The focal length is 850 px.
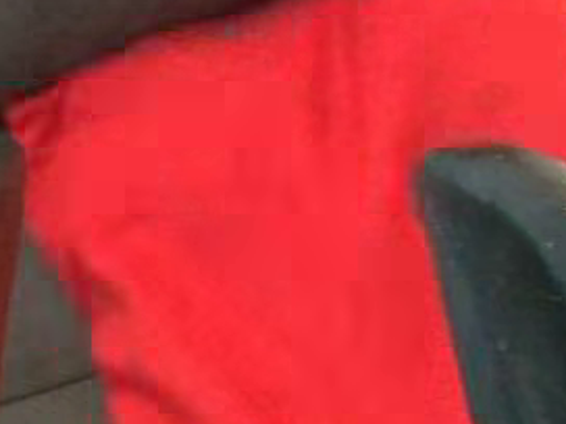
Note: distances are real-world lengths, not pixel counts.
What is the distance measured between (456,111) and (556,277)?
0.42 m

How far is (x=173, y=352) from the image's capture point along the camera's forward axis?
1.494ft

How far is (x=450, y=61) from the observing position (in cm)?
48.8

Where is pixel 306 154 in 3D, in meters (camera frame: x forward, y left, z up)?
(0.481, -0.012, 0.034)

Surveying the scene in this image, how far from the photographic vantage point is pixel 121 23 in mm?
490

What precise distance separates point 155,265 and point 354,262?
0.362 feet

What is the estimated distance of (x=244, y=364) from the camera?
44.5 cm

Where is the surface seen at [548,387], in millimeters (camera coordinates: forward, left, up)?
(77, -22, -15)

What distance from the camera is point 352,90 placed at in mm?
490

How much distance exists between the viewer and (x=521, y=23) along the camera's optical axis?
500 millimetres

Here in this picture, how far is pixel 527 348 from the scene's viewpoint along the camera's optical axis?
81 millimetres

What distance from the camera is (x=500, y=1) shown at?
50.3cm

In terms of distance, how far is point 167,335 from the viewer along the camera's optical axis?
45.9 cm

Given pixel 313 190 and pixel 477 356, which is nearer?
pixel 477 356

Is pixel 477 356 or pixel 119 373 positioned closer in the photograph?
pixel 477 356

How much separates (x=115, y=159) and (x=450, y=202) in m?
0.41

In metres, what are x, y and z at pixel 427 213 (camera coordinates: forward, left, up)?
(0.105, -0.017, 0.000)

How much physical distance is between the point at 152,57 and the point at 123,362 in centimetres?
18.3

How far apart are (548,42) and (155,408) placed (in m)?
0.30

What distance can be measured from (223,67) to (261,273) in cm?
12.8
